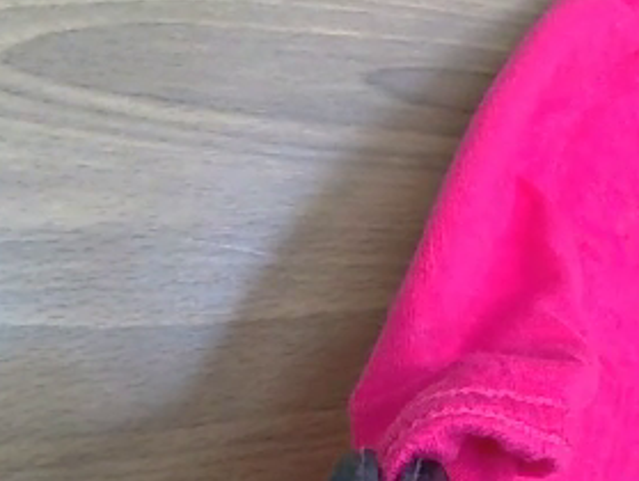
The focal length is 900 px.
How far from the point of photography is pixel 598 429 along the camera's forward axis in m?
0.271

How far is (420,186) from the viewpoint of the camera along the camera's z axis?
0.879 feet

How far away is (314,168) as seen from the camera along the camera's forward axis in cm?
25.6

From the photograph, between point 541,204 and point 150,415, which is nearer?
point 150,415

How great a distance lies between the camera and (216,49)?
0.251 meters

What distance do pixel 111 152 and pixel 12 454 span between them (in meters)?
0.078

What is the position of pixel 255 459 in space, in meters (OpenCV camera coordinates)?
(-0.017, 0.058, 0.238)

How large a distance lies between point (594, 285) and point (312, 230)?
0.309 feet

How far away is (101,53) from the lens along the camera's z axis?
240 millimetres

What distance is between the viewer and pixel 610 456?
0.271m

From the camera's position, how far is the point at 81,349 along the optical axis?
22.6 centimetres

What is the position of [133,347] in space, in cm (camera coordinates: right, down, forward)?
(-4.6, 2.7, 23.1)

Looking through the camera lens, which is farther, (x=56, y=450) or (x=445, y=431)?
(x=56, y=450)

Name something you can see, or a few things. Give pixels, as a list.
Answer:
- rolled sleeve hem (493,413)

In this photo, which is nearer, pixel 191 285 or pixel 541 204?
pixel 191 285

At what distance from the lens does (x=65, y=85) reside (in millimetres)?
235

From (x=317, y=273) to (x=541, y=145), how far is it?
0.081 m

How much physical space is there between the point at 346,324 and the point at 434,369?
0.032m
